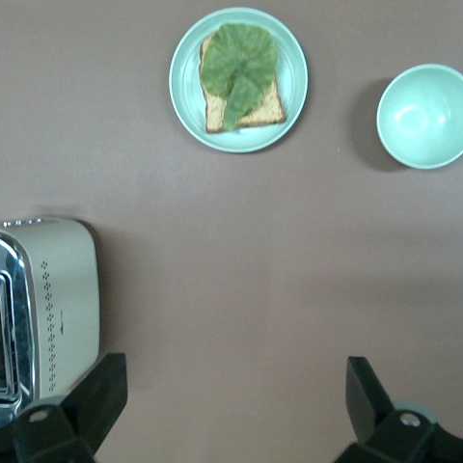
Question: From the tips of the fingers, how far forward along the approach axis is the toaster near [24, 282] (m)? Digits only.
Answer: 0.255

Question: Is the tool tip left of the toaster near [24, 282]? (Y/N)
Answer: N.

